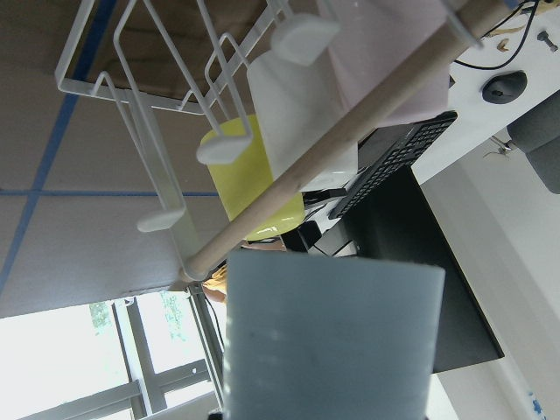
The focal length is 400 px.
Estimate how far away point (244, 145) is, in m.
0.190
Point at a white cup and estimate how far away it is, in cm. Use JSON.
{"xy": [331, 340], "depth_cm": 8.5}
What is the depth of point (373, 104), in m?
0.178
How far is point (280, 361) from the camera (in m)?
0.088
